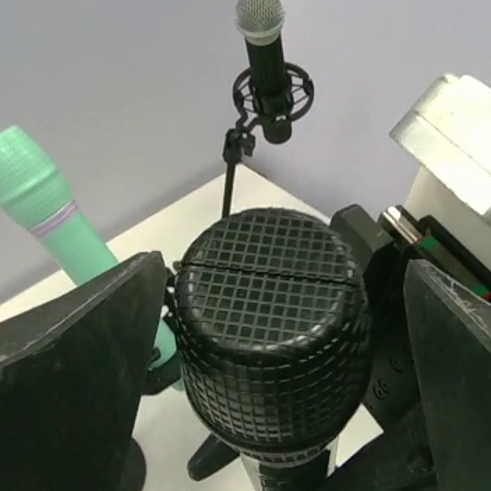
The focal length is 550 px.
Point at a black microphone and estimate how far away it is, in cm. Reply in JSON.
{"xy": [272, 314], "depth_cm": 12.1}
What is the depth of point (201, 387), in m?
0.129
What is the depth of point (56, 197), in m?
0.366
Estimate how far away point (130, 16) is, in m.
0.711
